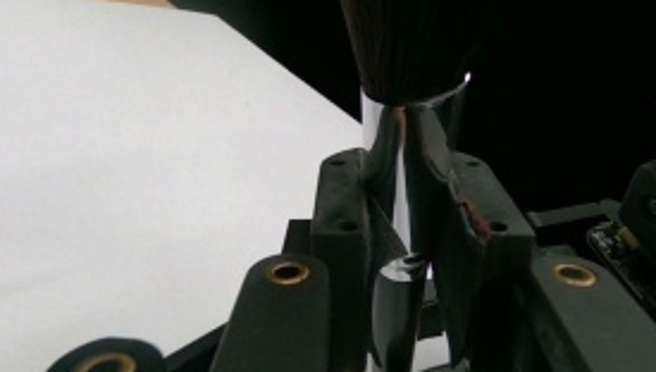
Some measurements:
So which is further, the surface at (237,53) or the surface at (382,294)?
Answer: The surface at (237,53), it's more distant.
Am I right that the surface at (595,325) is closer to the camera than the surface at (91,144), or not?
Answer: yes
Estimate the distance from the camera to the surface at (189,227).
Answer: That's 11.0 inches.
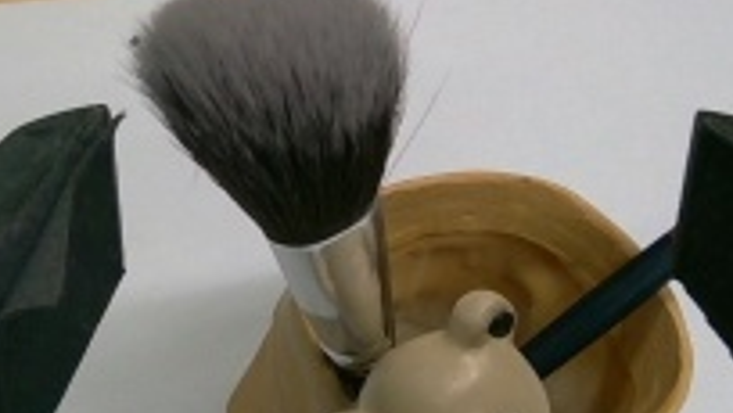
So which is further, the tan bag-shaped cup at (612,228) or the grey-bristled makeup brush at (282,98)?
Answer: The tan bag-shaped cup, it's more distant.
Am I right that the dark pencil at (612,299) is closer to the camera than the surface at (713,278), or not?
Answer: no
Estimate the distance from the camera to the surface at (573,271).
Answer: That's 7.1 inches.
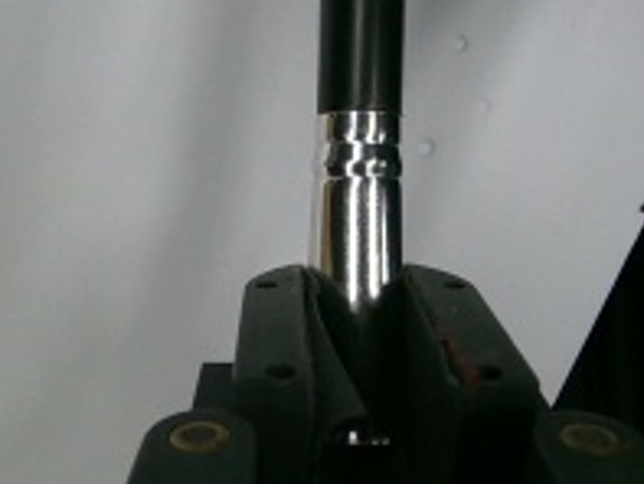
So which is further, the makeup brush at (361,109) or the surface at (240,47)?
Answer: The surface at (240,47), it's more distant.
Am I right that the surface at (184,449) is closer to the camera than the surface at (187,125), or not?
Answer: yes
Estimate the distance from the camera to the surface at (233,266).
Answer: That's 6.1 inches.
